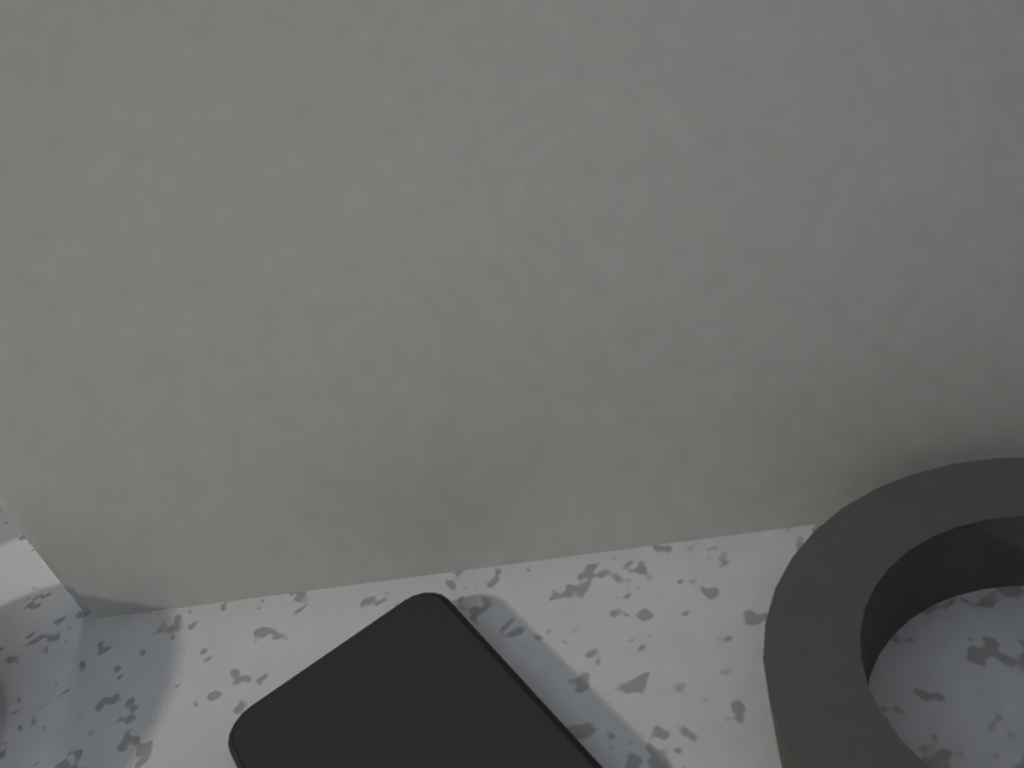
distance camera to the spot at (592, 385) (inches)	9.4
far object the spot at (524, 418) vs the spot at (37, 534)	spot at (37, 534)
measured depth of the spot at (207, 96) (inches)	7.9
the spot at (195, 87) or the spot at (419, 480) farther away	spot at (419, 480)
